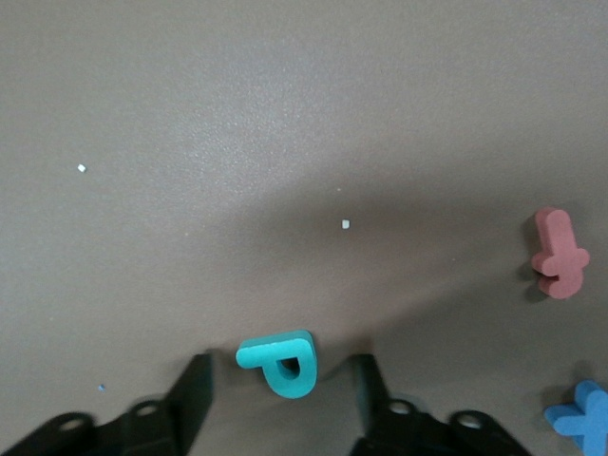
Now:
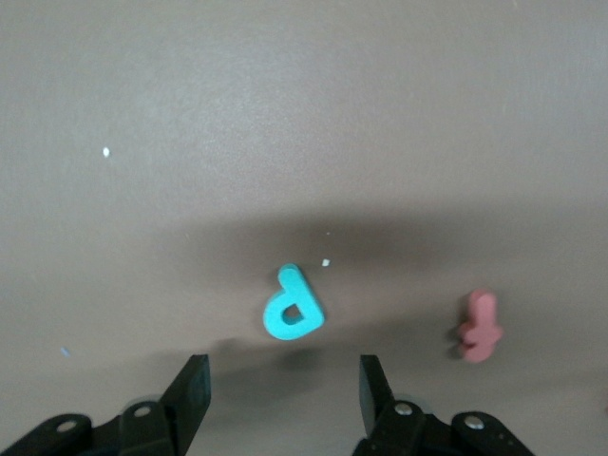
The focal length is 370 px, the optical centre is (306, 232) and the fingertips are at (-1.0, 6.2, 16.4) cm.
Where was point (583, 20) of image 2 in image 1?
out of view
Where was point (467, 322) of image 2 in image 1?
[541, 251]
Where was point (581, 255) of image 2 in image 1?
out of view
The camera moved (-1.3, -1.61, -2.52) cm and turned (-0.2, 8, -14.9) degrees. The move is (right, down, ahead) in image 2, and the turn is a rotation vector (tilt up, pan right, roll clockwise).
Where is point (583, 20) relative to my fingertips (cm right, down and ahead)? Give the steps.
Same point in image 1: out of view, so can't triangulate
Depth: about 15.9 cm
Right of the camera = (x - centre x) * depth / focal length = (583 - 306) * 15.9 / 370 = 11.9 cm
Down from the camera = (y - centre y) * depth / focal length = (20 - 232) * 15.9 / 370 = -9.1 cm
From the fingertips = (right, down, depth) - fingertips = (11.9, -9.1, 15.9) - (-1.0, 6.2, 16.4) = (12.9, -15.3, -0.5) cm
Would the fingertips close on that exact spot? no
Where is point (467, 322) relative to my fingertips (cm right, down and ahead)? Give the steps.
Same point in image 1: (541, 251)
Lens distortion: small
With the camera's turn undone = (541, 251) rotated by (0.2, -8, 14.9) degrees = (463, 298)
Disparity in y = 298 - 322 = -24 px
Pixels from centre = 298 - 232 = 66 px
Depth = (focal length * move down - pixels from centre * move ahead) / disparity = (370 * (-1.61) - 66 * (-2.52)) / (-24) = (-595.7 - (-166.32)) / (-24) = -429.38 / (-24) = 17.9 cm
Right of the camera = (x - centre x) * depth / focal length = (467 - 306) * 17.9 / 370 = 7.8 cm
Down from the camera = (y - centre y) * depth / focal length = (322 - 232) * 17.9 / 370 = 4.4 cm
From the fingertips = (right, down, depth) - fingertips = (7.8, 4.4, 17.9) - (-1.0, 6.2, 16.4) = (8.8, -1.8, 1.5) cm
Would the fingertips close on that exact spot? no
